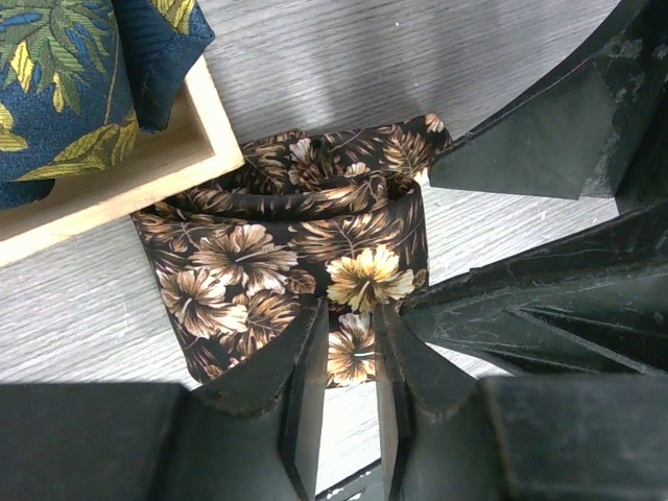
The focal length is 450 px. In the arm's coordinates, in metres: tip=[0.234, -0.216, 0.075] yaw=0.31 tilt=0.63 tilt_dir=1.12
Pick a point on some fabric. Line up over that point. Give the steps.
Fabric: at (300, 229)
Where the gripper would land: (349, 307)
Error right in the image ≈ -0.014 m
Error up in the image ≈ 0.030 m
Image right, in the arm's axes = (cos(yaw), sin(yaw)) = (cos(0.31), sin(0.31)) = (0.952, 0.305)
Image up, in the arm's axes = (-sin(yaw), cos(yaw)) = (-0.305, 0.952)
Move = error right × image right + error up × image up = -0.014 × (0.952, 0.305) + 0.030 × (-0.305, 0.952) = (-0.022, 0.024) m
Goal = tip + move = (0.234, -0.216) + (-0.022, 0.024) = (0.212, -0.192) m
Distance to move = √((-0.022)² + 0.024²) = 0.033 m
Lined up to begin with (within 0.02 m)? 0.033 ≥ 0.02, so no
